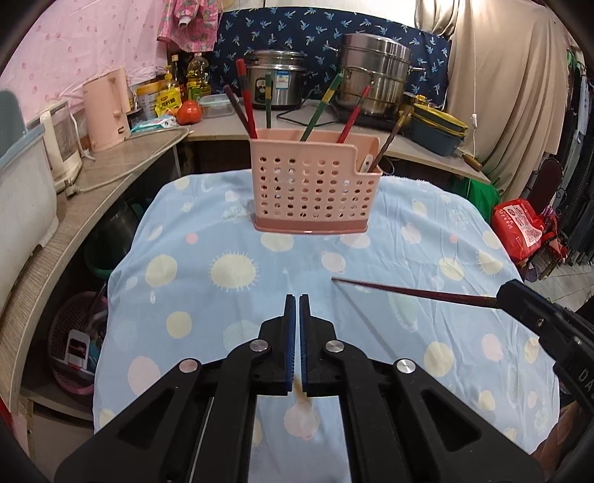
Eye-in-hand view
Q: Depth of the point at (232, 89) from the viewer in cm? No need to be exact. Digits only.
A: 99
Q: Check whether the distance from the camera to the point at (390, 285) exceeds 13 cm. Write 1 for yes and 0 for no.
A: 1
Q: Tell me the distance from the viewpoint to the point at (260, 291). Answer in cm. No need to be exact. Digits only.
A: 27
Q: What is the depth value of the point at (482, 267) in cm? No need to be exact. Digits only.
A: 31
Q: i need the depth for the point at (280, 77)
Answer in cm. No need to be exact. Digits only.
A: 69
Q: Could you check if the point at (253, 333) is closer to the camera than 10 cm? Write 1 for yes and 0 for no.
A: 0
